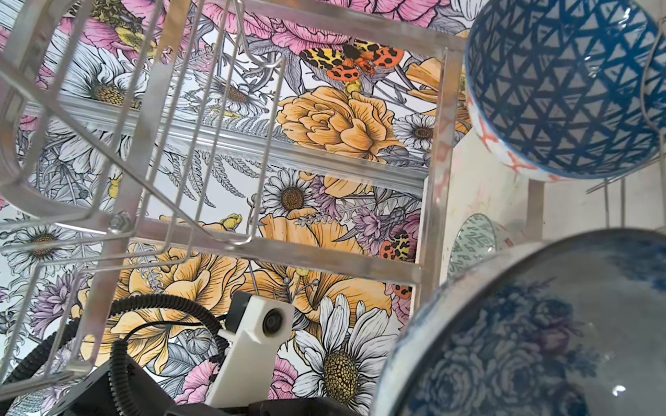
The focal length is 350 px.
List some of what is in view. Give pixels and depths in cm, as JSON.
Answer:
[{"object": "blue triangle-patterned bowl", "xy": [571, 76], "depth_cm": 22.3}]

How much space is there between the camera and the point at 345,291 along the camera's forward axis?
808 mm

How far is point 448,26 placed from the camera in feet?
1.425

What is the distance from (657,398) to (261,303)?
0.234 metres

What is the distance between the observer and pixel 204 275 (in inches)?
31.44

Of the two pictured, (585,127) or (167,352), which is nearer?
(585,127)

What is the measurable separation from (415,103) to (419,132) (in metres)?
0.098

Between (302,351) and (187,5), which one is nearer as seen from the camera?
(187,5)

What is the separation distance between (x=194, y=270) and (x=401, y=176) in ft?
1.681

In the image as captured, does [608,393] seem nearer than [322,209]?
Yes

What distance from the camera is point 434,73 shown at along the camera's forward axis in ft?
1.692

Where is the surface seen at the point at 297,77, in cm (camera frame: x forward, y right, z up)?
(60.7, -5.4, 19.8)

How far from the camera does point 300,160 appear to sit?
33.75 inches

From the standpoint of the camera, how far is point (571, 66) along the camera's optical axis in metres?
0.223

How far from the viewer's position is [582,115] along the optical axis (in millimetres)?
214

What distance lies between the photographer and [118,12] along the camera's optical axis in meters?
0.561

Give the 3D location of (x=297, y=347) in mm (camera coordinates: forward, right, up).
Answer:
(773, -75, -294)

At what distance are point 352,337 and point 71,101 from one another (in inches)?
30.43
